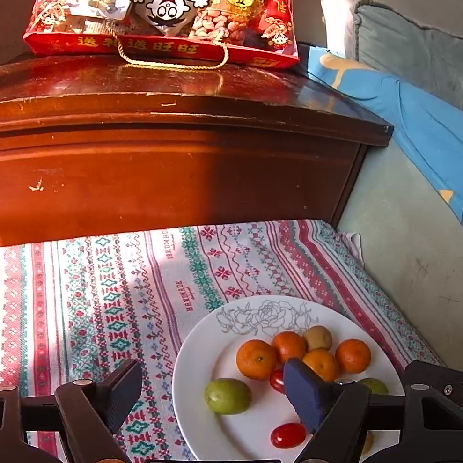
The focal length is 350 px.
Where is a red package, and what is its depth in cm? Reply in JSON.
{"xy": [157, 5], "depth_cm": 35.2}
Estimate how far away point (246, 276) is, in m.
0.366
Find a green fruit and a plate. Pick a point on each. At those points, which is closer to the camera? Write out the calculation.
Green fruit: pixel (227, 396), depth ≈ 23.5 cm
Plate: pixel (206, 356), depth ≈ 27.7 cm
Compare the depths: 23.5 < 27.7
Closer to the camera: green fruit
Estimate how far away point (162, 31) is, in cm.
38.9
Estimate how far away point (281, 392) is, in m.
0.268
